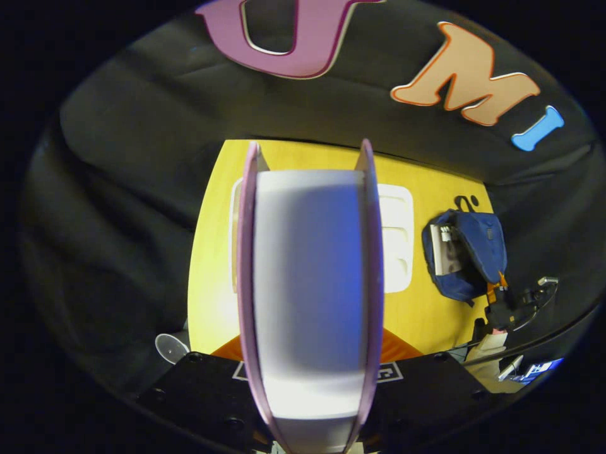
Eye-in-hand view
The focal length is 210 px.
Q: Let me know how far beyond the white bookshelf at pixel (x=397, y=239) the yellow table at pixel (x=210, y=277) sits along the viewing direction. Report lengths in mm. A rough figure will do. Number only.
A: 71
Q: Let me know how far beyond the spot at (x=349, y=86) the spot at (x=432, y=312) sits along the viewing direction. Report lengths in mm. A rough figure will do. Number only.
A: 165
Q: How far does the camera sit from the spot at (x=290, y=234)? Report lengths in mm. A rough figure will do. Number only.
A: 86
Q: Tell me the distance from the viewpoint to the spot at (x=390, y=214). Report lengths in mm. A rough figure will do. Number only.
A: 366
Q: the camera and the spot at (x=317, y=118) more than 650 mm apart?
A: no
